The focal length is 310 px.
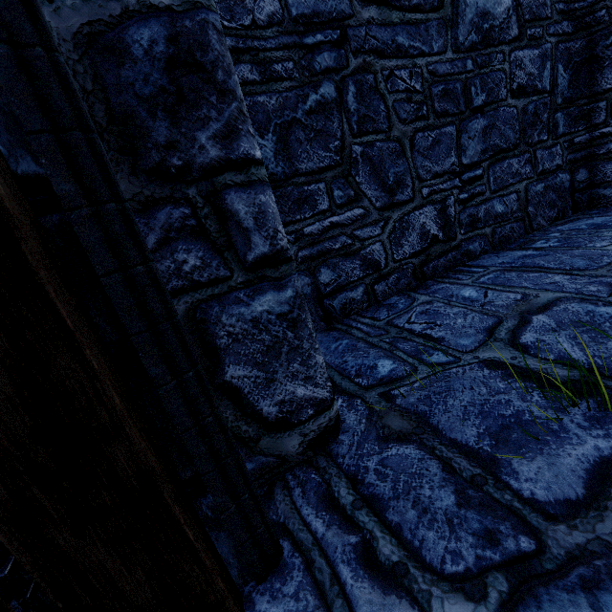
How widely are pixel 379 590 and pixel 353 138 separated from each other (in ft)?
11.7

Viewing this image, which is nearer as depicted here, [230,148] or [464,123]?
[230,148]

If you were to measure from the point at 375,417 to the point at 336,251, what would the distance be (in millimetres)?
1983

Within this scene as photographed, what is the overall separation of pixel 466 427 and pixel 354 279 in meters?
2.16

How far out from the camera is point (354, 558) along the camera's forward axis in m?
1.23

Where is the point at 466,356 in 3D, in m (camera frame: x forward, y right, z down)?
(2.27, 1.19, 0.37)

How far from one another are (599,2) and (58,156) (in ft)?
22.1

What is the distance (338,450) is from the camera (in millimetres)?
1778

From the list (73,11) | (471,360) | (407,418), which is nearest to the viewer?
(73,11)

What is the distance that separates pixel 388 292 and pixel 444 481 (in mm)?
2608

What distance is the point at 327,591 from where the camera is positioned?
1.16 metres

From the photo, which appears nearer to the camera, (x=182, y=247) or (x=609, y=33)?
(x=182, y=247)

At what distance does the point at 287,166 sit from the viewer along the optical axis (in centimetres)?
304

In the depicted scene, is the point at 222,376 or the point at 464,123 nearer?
the point at 222,376

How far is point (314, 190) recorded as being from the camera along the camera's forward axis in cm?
320

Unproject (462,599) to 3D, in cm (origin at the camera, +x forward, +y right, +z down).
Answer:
(103, 53, 98)

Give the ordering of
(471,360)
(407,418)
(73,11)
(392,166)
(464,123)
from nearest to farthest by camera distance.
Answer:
(73,11) < (407,418) < (471,360) < (392,166) < (464,123)

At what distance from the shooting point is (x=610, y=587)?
955mm

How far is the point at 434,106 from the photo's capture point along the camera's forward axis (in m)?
3.60

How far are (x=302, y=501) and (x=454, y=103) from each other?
4.45 m

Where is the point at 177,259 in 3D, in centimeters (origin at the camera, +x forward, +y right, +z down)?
(132, -56, -20)

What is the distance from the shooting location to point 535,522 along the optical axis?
1173mm

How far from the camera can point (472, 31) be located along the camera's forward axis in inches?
143
